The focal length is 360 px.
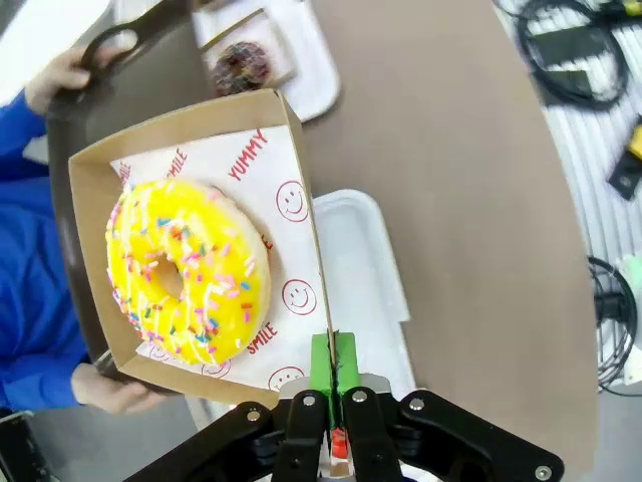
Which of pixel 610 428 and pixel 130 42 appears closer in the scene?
pixel 130 42

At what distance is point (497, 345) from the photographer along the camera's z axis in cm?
43.1

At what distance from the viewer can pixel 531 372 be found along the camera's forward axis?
1.366 ft

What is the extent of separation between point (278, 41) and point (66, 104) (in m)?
0.313

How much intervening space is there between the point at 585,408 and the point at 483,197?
0.349 metres

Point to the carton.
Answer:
(291, 162)

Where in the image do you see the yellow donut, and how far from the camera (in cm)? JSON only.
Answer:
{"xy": [190, 271], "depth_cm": 14.9}

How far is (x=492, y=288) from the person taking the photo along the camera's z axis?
1.407 feet

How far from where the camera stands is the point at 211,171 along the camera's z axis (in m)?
0.171

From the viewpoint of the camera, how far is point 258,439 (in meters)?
0.092

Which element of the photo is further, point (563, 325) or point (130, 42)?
point (563, 325)

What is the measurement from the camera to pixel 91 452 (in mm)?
2334

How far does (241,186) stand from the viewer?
167 millimetres

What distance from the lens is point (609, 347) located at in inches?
18.68

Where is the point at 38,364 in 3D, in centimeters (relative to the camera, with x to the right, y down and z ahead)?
(-42.5, 17.8, 40.8)

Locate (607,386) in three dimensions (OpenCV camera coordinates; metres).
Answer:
(0.534, 0.261, 0.487)

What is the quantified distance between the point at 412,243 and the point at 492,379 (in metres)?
0.219

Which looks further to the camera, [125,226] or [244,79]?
[244,79]

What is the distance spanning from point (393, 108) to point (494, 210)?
185mm
